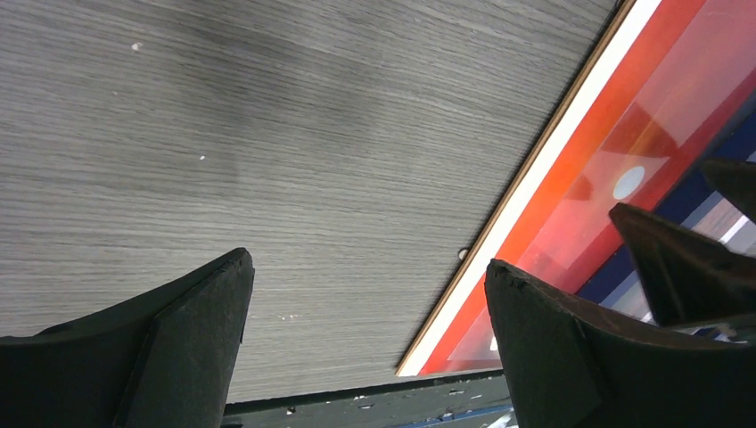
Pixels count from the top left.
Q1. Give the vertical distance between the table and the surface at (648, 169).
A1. 0.0 cm

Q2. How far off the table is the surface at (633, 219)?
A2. 3.3 cm

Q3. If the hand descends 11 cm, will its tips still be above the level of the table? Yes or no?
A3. no

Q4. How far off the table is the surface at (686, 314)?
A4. 8.3 cm

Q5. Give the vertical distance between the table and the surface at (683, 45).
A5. 0.0 cm

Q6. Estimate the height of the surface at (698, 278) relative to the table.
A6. 7.8 cm

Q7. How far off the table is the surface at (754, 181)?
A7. 4.5 cm

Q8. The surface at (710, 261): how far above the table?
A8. 8.2 cm

